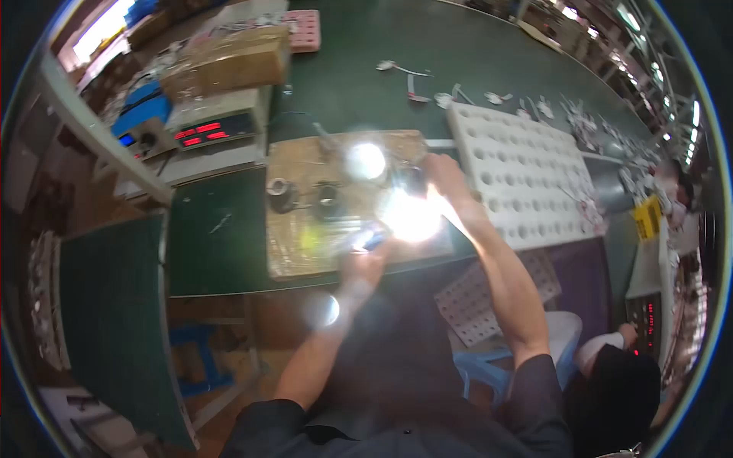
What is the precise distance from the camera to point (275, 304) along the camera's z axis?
2.955 ft

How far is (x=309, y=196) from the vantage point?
415mm

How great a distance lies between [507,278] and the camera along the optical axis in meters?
0.281

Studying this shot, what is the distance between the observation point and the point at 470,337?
1.044m

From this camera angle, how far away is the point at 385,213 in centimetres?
42.3

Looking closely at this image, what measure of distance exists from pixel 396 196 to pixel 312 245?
0.176 m

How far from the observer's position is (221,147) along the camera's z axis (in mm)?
414

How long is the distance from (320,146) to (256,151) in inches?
5.56

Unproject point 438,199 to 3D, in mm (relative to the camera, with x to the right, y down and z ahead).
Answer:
(152, -58, 450)

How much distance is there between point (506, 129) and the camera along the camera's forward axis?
49.5cm

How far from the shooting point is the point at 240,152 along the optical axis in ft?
1.400

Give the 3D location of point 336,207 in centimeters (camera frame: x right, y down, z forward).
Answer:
(-4.5, -3.8, 41.5)

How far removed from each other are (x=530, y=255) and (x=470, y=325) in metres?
0.469

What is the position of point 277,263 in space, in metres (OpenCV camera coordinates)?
(-0.147, 0.061, 0.387)

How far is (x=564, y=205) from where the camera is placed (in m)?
0.461
